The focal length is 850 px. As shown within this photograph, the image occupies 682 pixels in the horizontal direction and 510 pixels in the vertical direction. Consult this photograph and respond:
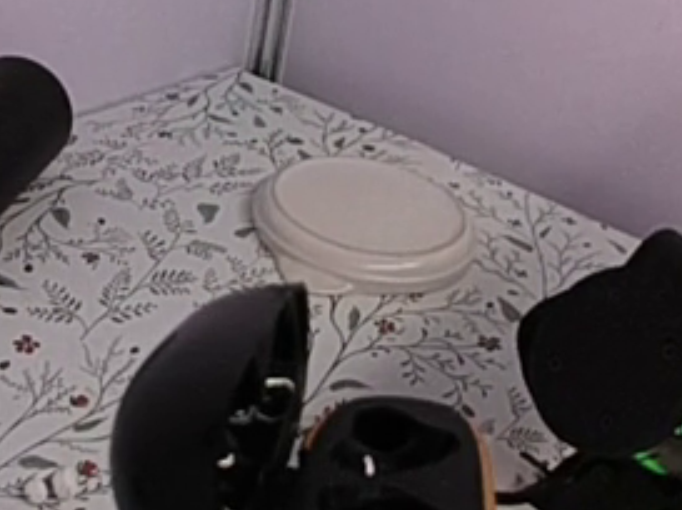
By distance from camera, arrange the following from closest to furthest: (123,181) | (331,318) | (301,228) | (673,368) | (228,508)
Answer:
(228,508), (673,368), (331,318), (301,228), (123,181)

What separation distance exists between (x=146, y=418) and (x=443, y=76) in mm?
842

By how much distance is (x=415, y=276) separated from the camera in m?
0.626

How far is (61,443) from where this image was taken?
44.4 centimetres

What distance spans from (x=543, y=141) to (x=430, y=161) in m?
0.121

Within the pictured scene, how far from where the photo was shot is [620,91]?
30.89 inches

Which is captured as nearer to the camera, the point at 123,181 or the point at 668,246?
the point at 668,246

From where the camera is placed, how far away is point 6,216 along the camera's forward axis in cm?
61.8

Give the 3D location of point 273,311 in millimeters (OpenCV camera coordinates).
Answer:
(-8, 6, 96)

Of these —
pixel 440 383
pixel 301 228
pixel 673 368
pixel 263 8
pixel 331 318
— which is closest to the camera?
pixel 673 368

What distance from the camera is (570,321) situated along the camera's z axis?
0.256 meters

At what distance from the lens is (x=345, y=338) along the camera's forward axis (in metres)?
0.571

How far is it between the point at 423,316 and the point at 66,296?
25.1 centimetres

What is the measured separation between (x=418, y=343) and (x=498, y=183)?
0.289 meters

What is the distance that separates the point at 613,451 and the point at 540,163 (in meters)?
0.658

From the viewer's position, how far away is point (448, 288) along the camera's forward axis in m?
0.646

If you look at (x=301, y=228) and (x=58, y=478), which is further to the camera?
(x=301, y=228)

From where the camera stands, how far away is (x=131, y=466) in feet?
0.249

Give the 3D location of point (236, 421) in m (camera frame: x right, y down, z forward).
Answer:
(-0.010, 0.016, 0.081)

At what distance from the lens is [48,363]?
494mm

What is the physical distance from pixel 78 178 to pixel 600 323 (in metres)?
0.537

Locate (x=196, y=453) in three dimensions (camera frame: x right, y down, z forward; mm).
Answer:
(-13, 18, 76)

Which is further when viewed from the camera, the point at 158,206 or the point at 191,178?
the point at 191,178
